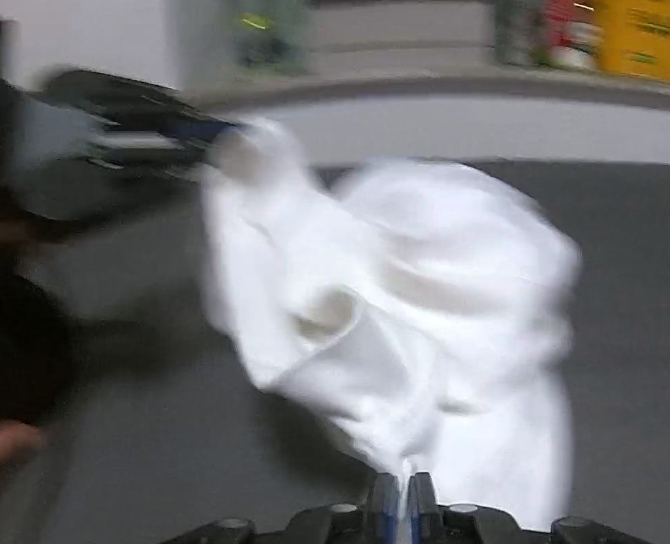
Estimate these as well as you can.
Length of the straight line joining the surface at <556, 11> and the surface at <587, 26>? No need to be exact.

97mm

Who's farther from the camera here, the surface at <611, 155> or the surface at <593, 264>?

the surface at <611, 155>

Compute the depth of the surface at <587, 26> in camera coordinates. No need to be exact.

1048mm

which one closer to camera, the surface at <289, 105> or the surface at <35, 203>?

the surface at <35, 203>

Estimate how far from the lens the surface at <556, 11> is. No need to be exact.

1103mm

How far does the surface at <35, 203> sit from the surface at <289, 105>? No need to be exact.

655mm

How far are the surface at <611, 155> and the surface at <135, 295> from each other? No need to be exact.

781mm

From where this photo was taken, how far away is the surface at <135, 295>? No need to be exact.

500mm

